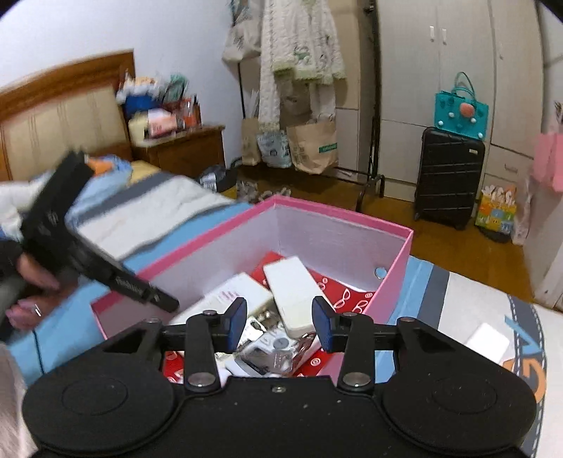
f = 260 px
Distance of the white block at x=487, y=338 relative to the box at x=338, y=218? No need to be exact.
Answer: 10 inches
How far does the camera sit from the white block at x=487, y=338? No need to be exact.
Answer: 9 inches
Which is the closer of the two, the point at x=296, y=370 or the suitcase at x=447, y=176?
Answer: the point at x=296, y=370
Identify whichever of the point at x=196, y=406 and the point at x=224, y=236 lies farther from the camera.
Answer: the point at x=224, y=236
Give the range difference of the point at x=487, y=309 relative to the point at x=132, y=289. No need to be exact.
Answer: 3 inches
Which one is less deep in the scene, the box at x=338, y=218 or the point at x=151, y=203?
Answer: the box at x=338, y=218
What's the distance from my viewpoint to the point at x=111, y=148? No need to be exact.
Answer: 38 inches
